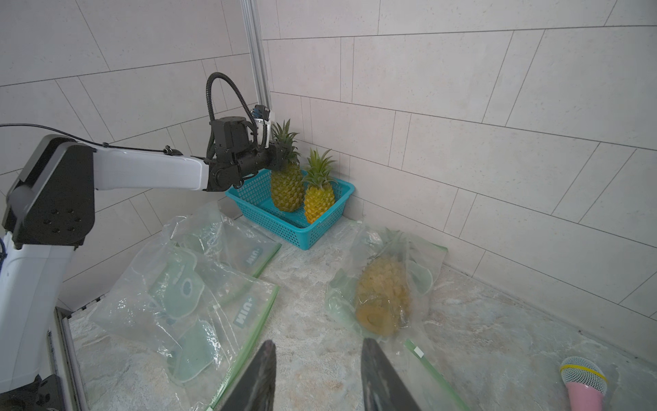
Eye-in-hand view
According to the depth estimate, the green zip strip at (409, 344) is 0.458 m from the camera.
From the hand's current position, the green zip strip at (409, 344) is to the right.
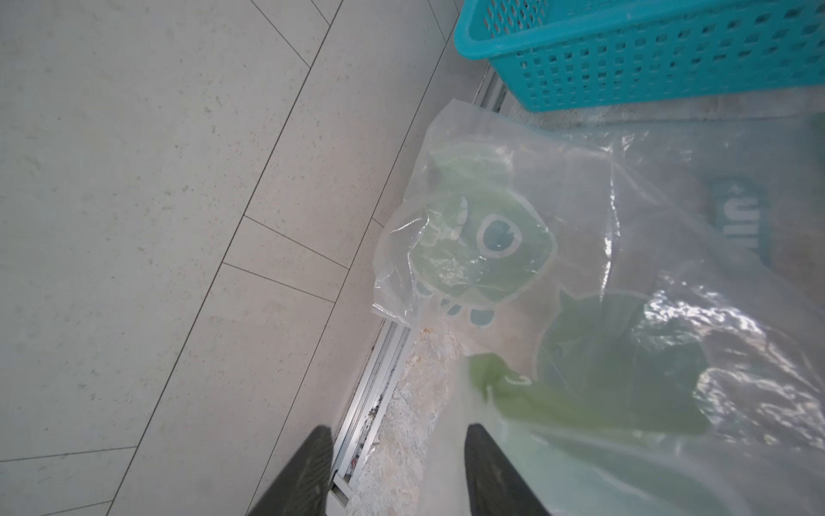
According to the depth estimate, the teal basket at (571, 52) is 0.206 m from the camera.
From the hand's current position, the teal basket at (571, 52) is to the right.
